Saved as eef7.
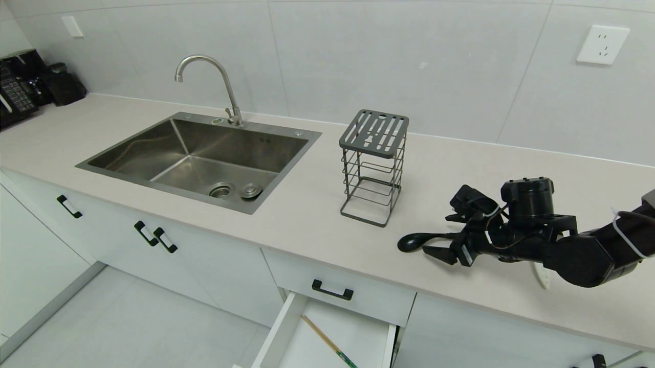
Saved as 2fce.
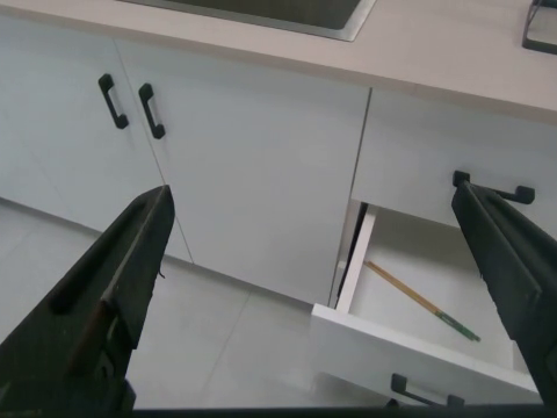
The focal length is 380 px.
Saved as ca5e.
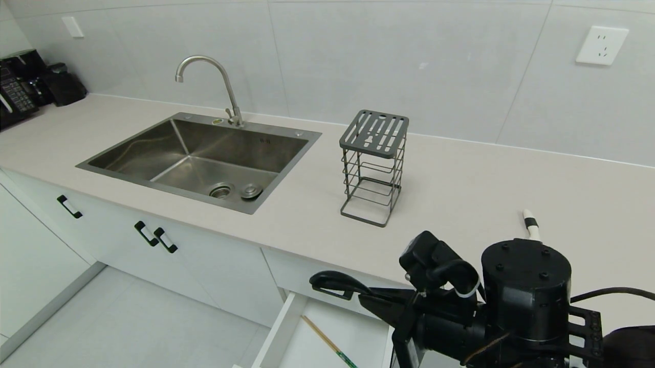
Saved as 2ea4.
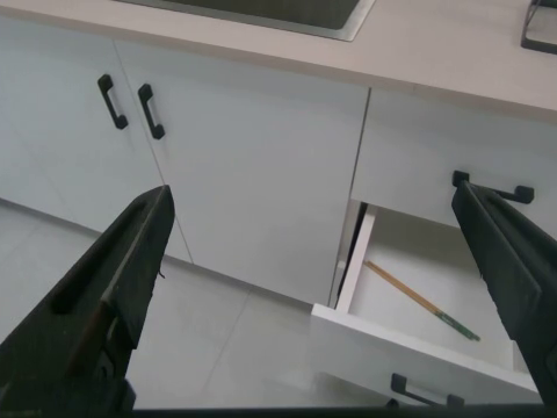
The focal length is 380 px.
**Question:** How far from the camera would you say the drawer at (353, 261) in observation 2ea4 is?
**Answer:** 24.9 inches

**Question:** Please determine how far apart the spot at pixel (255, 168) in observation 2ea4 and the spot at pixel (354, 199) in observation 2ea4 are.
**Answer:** 6.6 inches

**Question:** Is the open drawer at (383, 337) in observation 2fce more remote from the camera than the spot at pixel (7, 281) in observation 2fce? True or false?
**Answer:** false

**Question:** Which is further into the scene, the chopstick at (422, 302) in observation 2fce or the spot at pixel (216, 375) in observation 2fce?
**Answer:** the spot at pixel (216, 375) in observation 2fce

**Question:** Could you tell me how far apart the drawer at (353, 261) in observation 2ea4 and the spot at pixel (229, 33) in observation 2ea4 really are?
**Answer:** 15.4 inches

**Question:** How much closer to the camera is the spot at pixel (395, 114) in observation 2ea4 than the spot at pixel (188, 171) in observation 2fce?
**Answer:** 9.4 inches

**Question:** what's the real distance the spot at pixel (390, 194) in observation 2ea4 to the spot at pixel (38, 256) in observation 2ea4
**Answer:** 41.5 inches

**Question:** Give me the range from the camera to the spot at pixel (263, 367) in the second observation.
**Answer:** 37.2 inches

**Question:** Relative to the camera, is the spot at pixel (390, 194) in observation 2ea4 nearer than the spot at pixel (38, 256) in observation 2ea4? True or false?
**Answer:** true

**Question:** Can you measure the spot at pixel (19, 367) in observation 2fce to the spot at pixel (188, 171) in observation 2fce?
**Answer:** 25.5 inches

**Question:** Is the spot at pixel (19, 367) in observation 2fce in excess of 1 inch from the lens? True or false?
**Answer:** true

